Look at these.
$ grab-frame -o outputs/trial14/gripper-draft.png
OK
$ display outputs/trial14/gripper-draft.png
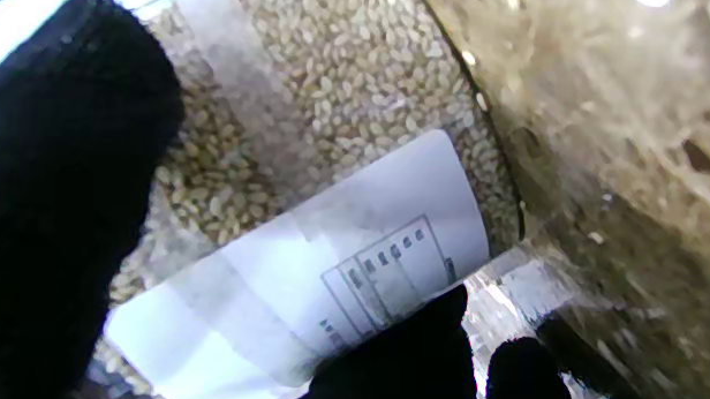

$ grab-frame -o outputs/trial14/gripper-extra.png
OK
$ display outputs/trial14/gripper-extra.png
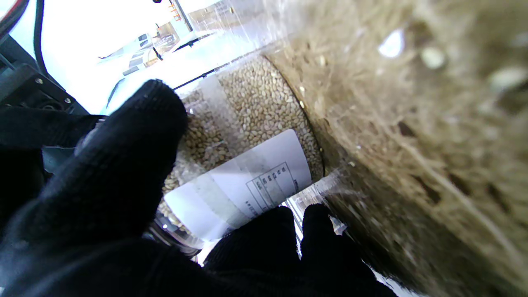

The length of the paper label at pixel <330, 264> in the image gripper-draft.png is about 0.06 m.
